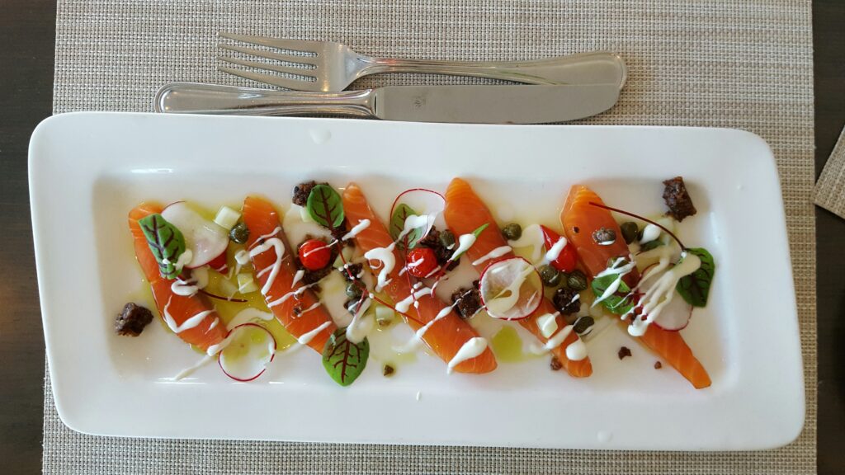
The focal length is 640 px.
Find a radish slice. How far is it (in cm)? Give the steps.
Pixel: (672, 308)
Opposite edges: (653, 264), (680, 330)
Size in the image = sqrt((680 - 653)^2 + (330 - 264)^2) = 71 px
Actual size ≈ 3.3 cm
Distance = focal length * actual size / size in the image = 640 * 3.3 / 71 = 29.7 cm
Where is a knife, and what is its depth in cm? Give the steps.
Pixel: (398, 103)
Opposite edges: (154, 103), (614, 103)
Size in the image = 614 - 154 = 460 px
Actual size ≈ 21.4 cm
Distance = focal length * actual size / size in the image = 640 * 21.4 / 460 = 29.8 cm
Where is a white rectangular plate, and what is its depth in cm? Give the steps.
Pixel: (420, 392)
Opposite edges: (35, 256), (793, 308)
Size in the image = sqrt((793 - 35)^2 + (308 - 256)^2) = 760 px
Actual size ≈ 34.0 cm
Distance = focal length * actual size / size in the image = 640 * 34.0 / 760 = 28.6 cm
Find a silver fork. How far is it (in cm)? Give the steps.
Pixel: (353, 66)
Opposite edges: (221, 59), (624, 72)
Size in the image = sqrt((624 - 221)^2 + (72 - 59)^2) = 403 px
Actual size ≈ 19.1 cm
Distance = focal length * actual size / size in the image = 640 * 19.1 / 403 = 30.3 cm
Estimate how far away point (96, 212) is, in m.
0.287
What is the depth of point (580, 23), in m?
0.310
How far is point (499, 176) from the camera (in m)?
0.287
